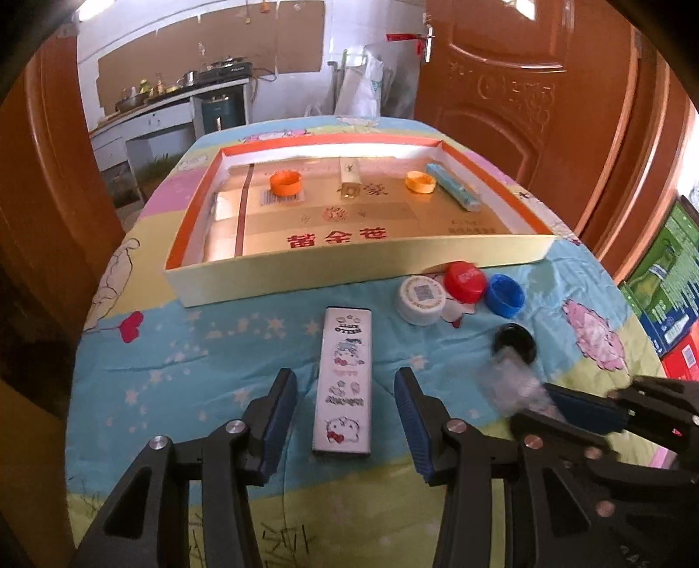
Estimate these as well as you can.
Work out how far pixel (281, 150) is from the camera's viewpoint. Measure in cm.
about 28.4 cm
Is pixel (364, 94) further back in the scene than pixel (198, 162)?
yes
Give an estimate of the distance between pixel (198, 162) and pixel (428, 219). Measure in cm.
about 34.6 cm
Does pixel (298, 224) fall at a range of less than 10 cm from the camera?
no
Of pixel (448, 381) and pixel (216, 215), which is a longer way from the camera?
pixel (216, 215)
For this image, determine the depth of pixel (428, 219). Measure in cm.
about 22.1 cm
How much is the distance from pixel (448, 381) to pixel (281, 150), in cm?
about 30.7 cm
